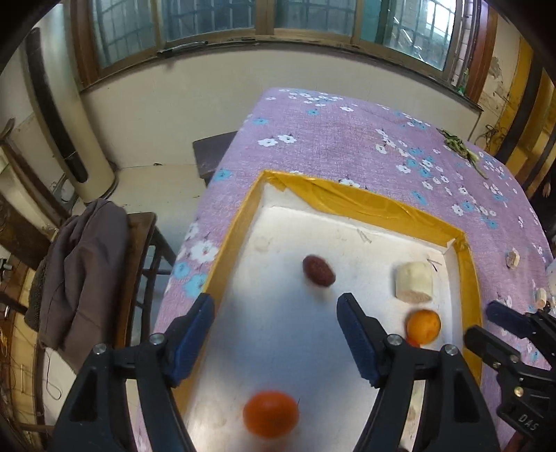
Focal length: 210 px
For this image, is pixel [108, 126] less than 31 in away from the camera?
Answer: no
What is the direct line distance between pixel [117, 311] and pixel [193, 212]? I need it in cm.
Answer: 88.7
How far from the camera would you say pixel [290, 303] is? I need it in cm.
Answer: 16.0
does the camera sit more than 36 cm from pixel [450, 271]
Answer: no
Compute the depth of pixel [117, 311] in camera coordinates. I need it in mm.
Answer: 387
